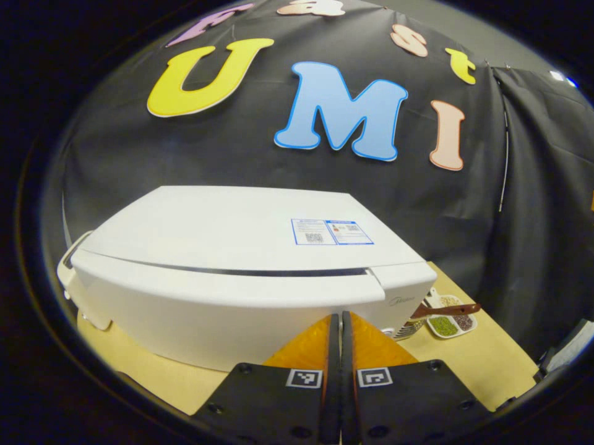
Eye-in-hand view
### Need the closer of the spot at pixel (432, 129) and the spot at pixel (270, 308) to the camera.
the spot at pixel (270, 308)

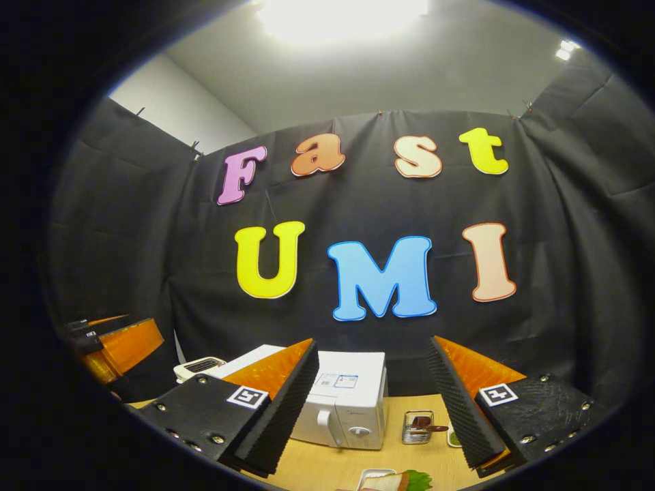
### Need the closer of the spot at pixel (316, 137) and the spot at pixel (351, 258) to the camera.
the spot at pixel (351, 258)

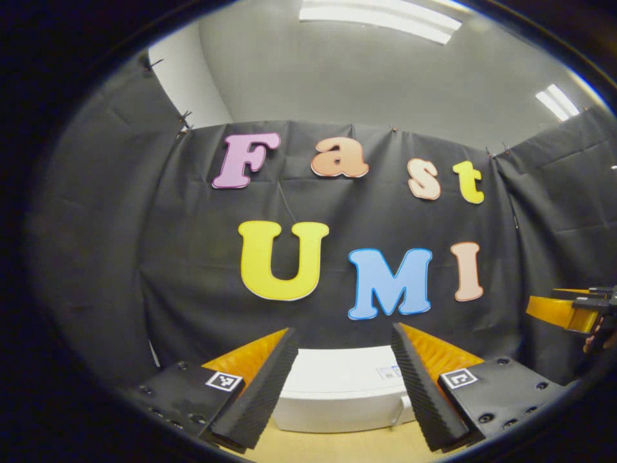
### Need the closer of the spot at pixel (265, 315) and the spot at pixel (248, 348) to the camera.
the spot at pixel (248, 348)

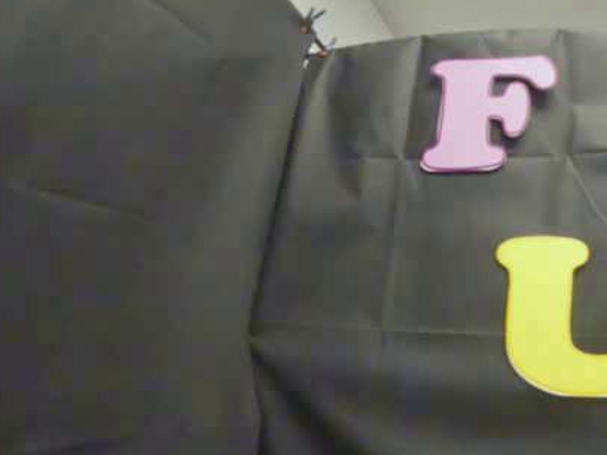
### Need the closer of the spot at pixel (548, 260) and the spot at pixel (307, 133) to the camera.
the spot at pixel (548, 260)

